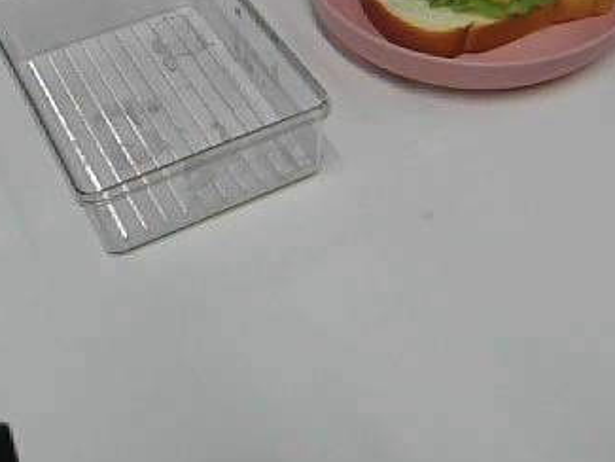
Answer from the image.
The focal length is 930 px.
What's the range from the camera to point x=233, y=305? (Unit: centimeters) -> 44.4
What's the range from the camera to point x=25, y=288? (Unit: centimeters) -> 45.6
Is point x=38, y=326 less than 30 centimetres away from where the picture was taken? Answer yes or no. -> no
